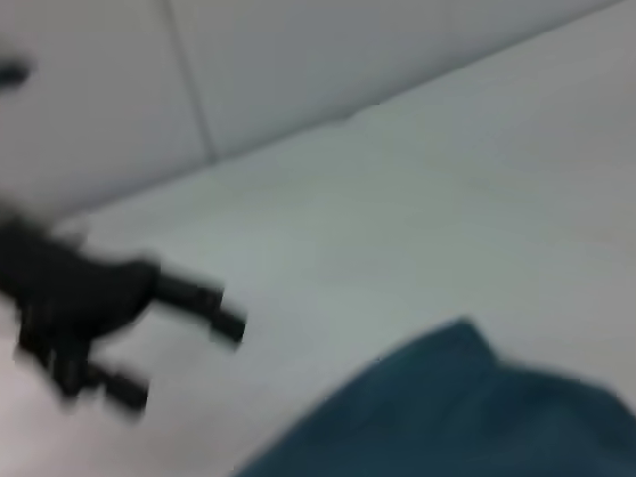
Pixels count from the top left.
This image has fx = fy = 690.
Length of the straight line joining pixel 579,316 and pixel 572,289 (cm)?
Around 3.3 cm.
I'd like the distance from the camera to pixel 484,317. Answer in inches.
It's about 20.0 in away.
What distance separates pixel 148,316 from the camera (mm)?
Its depth is about 591 mm.
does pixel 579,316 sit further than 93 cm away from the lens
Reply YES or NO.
NO.
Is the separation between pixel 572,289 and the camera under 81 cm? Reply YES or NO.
YES.
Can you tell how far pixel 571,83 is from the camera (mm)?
856 mm.
